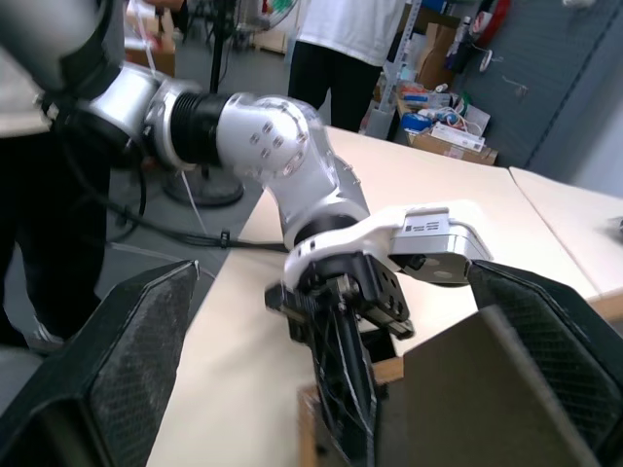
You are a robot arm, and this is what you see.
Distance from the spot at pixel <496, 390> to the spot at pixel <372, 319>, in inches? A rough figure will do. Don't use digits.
five inches

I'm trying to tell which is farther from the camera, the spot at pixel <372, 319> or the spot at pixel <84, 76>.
the spot at pixel <84, 76>

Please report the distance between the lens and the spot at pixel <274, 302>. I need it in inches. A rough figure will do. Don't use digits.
seven inches

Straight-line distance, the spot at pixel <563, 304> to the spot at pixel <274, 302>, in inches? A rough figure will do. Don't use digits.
five inches

